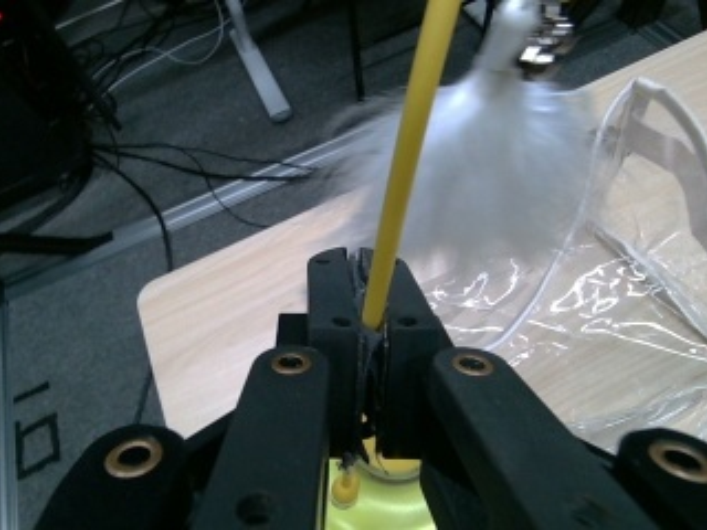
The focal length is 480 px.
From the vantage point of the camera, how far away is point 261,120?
1551 mm

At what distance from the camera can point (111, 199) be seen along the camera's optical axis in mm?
1474

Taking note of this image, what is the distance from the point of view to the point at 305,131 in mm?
1502

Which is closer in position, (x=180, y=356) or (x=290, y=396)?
(x=290, y=396)

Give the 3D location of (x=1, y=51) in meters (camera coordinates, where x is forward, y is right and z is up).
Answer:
(1.246, -0.982, 0.596)

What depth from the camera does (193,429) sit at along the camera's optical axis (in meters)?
0.450

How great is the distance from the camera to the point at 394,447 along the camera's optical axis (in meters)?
0.086

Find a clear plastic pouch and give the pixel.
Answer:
[641,299]

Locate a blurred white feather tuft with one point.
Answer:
(493, 166)

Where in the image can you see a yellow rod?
[412,155]

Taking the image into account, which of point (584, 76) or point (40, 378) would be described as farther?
point (584, 76)

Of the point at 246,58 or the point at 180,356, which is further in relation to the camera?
the point at 246,58

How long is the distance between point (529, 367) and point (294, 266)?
253 millimetres

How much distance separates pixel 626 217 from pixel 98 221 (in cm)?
142.4

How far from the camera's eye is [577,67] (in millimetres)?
1520

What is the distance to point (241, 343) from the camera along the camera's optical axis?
1.601ft

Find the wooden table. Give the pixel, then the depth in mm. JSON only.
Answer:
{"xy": [222, 310], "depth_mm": 509}

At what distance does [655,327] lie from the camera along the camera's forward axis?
1.488 ft

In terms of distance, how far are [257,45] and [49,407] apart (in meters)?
1.375

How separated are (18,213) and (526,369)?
165.2 centimetres

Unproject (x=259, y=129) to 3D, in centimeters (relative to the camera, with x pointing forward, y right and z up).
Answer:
(153.5, -30.7, 44.1)
